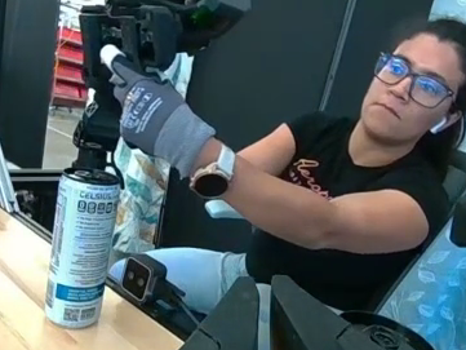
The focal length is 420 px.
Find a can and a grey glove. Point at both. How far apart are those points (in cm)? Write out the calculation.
Can: at (88, 187), depth ≈ 39.2 cm
Grey glove: at (163, 129), depth ≈ 40.4 cm
Gap in the image plane ≈ 8.9 cm
Depth gap = 40.4 − 39.2 = 1.2 cm
Total distance = √(gap in the image plane² + depth gap²) = √(8.9² + 1.2²) = 9.0 cm
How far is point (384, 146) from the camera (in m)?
0.69
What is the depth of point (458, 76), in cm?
61.2
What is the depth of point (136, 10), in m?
0.39
